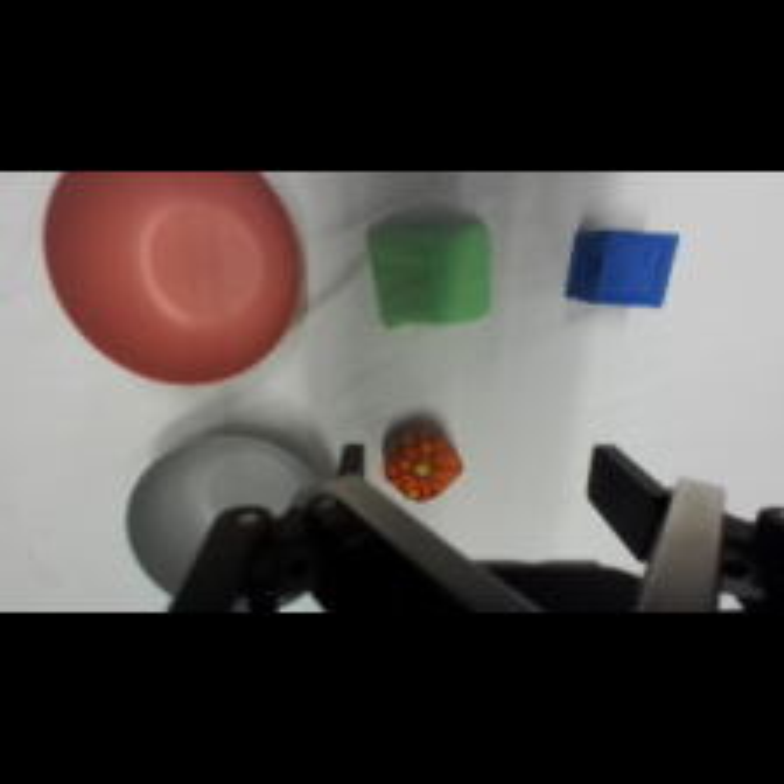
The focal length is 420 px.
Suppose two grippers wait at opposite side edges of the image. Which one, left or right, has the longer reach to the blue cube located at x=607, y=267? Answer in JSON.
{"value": "left"}
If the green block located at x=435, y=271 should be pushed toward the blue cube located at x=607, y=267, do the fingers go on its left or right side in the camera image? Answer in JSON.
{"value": "left"}
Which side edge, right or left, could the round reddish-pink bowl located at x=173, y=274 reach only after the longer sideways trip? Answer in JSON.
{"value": "right"}
